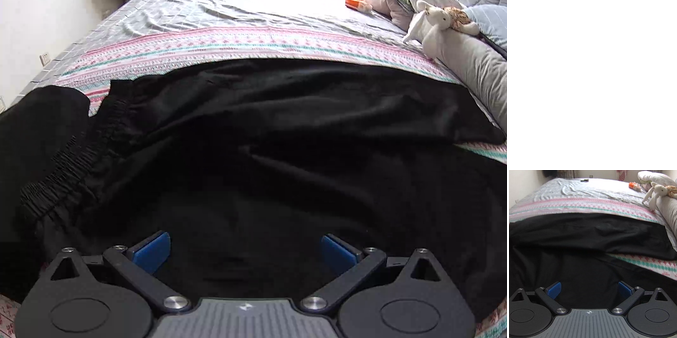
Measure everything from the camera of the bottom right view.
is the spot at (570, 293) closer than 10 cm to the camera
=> No
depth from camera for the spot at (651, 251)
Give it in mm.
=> The camera is 314 mm from the spot at (651, 251).
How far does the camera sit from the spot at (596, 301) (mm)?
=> The spot at (596, 301) sits about 224 mm away.
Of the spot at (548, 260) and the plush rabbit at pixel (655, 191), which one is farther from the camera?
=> It's the plush rabbit at pixel (655, 191).
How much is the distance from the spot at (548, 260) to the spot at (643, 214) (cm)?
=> Close to 55.1 cm.
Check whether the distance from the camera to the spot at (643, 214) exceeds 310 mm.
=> Yes
